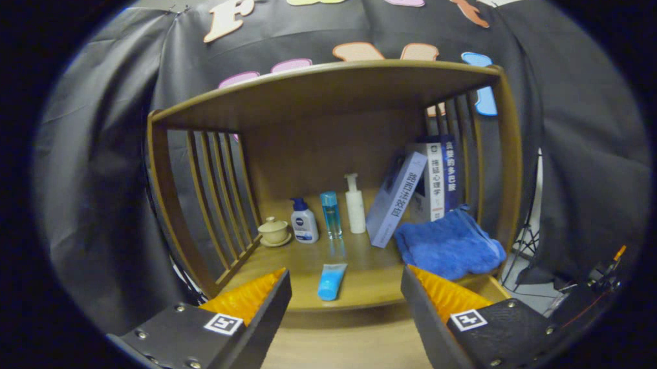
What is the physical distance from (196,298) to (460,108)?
109.7cm

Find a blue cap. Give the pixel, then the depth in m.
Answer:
(300, 205), 0.514 m

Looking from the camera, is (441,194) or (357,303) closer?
(357,303)

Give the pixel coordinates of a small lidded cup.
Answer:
(274, 231)

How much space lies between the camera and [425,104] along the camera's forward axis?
0.445 meters

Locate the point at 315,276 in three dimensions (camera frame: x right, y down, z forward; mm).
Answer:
(-29, 204, 376)

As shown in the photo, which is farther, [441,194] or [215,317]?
[441,194]

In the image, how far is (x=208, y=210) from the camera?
1.222 feet

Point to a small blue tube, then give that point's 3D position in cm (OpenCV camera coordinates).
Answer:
(331, 281), at (0.2, 18.1, 31.3)

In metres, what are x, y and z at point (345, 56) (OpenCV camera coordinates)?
(0.041, -0.440, 0.522)

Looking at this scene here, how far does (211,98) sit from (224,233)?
33.0cm

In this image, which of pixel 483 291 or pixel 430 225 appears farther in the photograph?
pixel 430 225

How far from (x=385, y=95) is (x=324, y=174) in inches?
11.90

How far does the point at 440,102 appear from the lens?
41.3 cm

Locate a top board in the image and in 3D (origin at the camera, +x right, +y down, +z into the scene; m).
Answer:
(323,89), at (-0.010, -0.160, 0.282)

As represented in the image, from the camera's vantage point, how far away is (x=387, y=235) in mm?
437

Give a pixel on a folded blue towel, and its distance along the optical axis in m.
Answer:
[449, 244], 0.304 m

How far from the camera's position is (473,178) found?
1.158 ft

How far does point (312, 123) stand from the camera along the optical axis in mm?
554

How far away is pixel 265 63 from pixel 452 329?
2.411 feet

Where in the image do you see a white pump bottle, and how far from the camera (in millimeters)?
[355,203], 539 millimeters

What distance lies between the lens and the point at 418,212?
500mm

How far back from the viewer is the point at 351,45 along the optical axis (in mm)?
512
